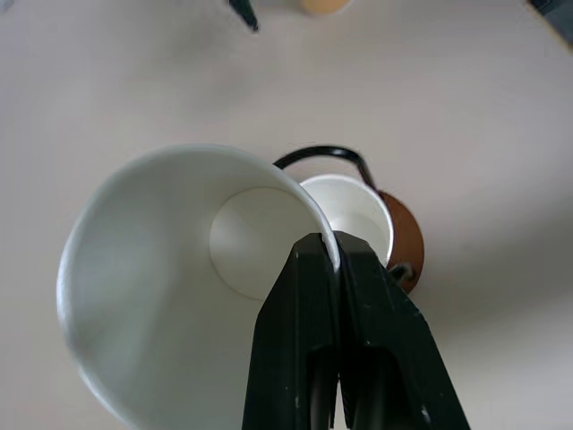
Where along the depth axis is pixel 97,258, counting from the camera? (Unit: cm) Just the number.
9.3
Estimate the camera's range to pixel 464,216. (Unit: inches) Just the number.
10.2
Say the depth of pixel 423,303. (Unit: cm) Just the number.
26.1
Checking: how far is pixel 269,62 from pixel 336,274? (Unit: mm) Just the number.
308
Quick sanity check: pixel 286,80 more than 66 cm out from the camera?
no
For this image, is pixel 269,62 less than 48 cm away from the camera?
yes
